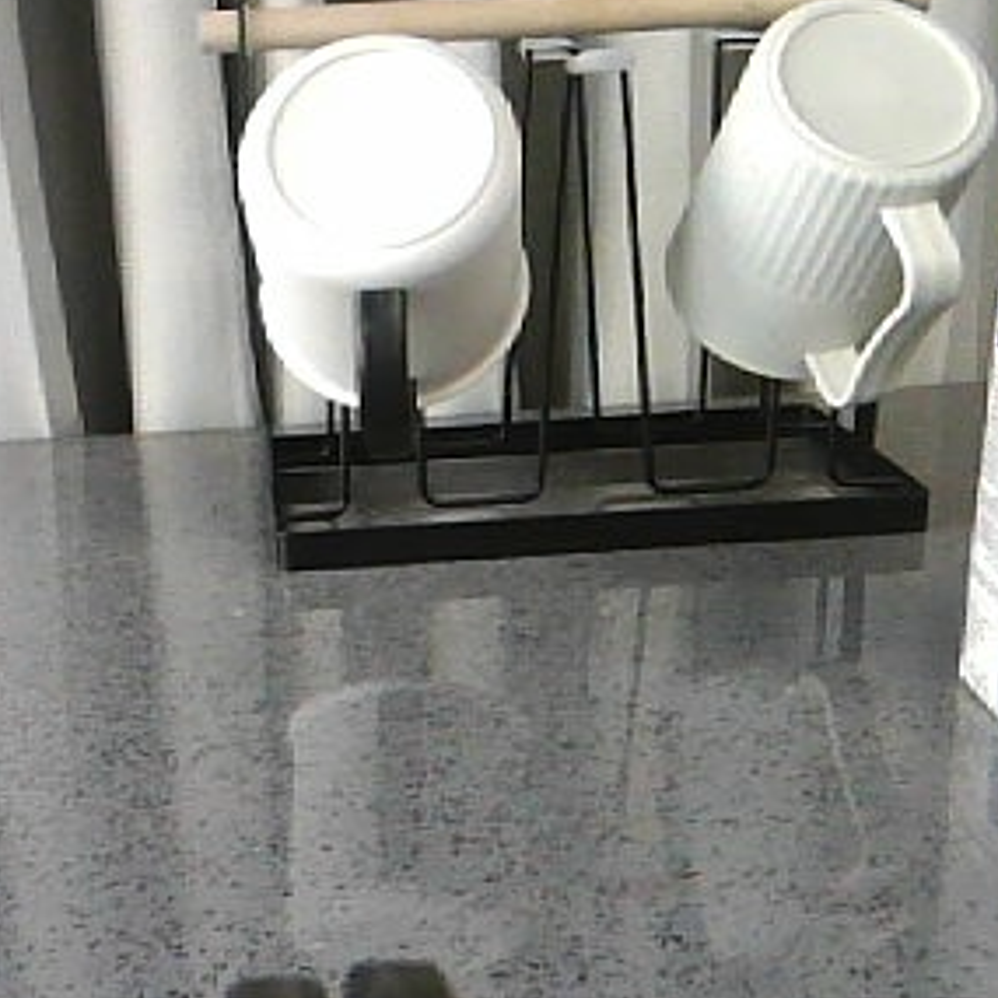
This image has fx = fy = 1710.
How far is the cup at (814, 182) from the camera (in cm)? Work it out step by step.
Physical size ≈ 8.1 cm
Opposite edges: (717, 141), (955, 242)
Apparent size = √((955 − 717)² + (242 − 141)²) = 259 px
Depth = focal length × physical size ÷ apparent size = 1710 × 8.1 ÷ 259 = 53.5 cm
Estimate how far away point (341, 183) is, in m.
0.514
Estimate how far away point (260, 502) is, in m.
0.659
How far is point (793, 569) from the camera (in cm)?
55.8
